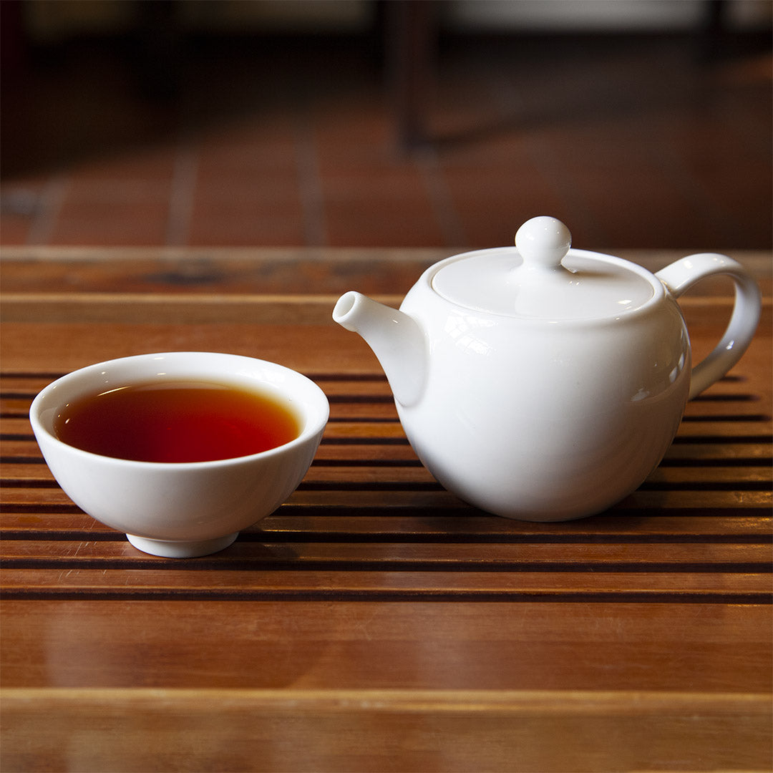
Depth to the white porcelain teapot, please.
about 0.488 meters
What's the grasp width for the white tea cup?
about 0.082 meters
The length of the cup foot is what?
about 0.032 meters
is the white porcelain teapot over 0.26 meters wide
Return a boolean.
false
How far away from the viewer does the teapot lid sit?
about 0.511 meters
